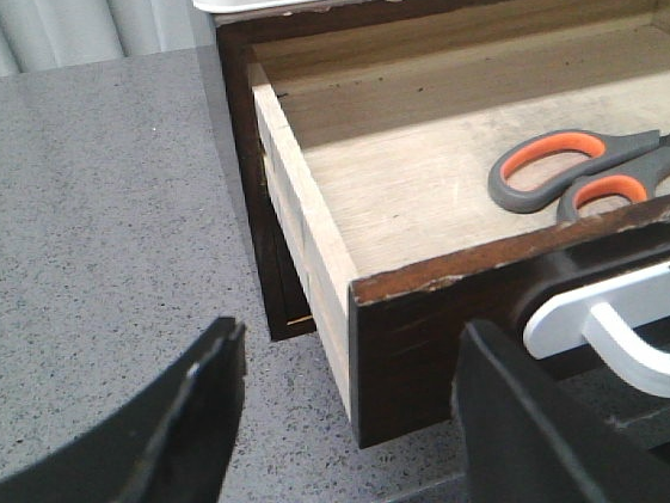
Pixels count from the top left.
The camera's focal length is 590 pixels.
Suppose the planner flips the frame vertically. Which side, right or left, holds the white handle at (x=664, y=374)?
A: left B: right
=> B
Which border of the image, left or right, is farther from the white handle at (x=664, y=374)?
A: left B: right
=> A
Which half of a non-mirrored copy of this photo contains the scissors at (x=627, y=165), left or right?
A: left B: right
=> B
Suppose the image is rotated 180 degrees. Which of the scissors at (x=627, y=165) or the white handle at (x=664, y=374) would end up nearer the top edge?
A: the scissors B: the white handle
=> B
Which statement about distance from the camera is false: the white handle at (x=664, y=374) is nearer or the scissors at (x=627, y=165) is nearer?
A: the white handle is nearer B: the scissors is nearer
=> B
